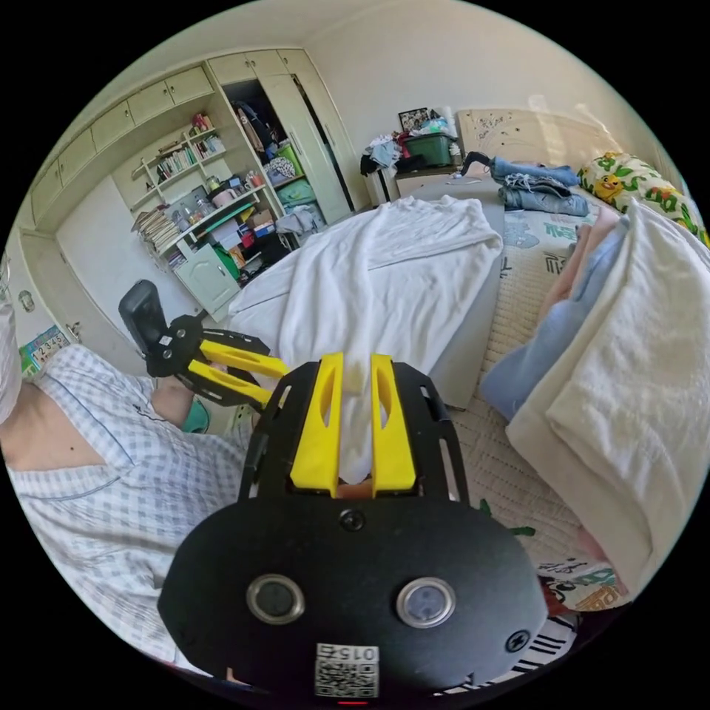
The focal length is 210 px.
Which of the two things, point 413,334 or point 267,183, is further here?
point 267,183

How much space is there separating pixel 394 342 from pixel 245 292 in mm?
464

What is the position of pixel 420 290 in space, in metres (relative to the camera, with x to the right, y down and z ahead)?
(0.094, -0.100, 0.280)

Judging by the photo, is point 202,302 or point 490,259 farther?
point 202,302

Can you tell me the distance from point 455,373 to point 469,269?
0.194m

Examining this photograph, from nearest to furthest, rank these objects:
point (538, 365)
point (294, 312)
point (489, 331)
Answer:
1. point (538, 365)
2. point (489, 331)
3. point (294, 312)

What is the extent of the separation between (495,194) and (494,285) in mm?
729

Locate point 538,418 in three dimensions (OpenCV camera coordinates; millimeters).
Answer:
(132, 41, 111)

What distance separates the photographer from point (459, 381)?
0.188m

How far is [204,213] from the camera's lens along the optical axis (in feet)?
4.631

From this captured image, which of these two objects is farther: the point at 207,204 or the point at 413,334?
the point at 207,204

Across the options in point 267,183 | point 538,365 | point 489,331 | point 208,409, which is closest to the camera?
point 538,365

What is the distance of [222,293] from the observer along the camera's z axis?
6.023 ft

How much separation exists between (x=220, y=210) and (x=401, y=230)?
6.815ft

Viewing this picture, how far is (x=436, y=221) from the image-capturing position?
0.435 m

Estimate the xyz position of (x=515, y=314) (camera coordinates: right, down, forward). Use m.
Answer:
(0.206, -0.058, 0.216)

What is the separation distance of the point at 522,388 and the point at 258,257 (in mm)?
2929

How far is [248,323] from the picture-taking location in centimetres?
39.2

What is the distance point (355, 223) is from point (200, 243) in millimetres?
1994

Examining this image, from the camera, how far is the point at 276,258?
2145mm

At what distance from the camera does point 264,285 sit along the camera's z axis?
18.97 inches

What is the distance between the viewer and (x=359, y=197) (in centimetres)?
233.0

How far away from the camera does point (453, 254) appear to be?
31.8 centimetres
